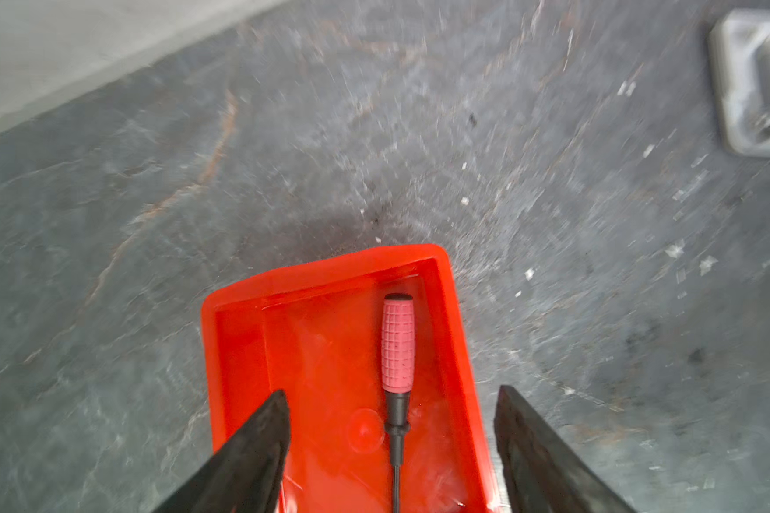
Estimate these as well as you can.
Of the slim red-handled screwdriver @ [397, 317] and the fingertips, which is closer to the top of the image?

the slim red-handled screwdriver @ [397, 317]

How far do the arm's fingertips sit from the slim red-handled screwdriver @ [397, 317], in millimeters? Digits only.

88

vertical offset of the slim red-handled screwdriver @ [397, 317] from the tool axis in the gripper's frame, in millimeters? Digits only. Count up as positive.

-31

